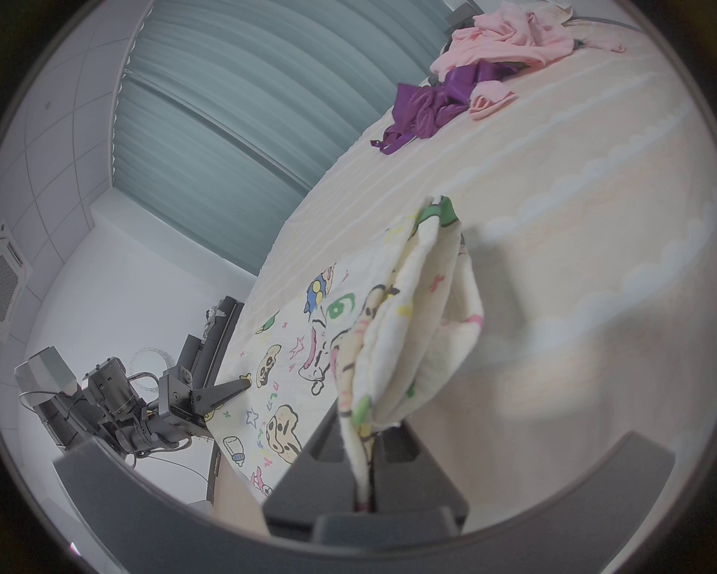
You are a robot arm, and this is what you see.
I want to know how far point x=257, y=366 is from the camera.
0.179m
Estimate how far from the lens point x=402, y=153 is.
0.294m
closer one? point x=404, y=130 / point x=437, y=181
point x=437, y=181
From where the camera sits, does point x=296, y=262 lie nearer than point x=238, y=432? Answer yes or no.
no
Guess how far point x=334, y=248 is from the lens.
0.305m
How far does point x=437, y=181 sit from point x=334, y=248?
0.182m
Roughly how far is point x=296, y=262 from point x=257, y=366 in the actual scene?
0.323m
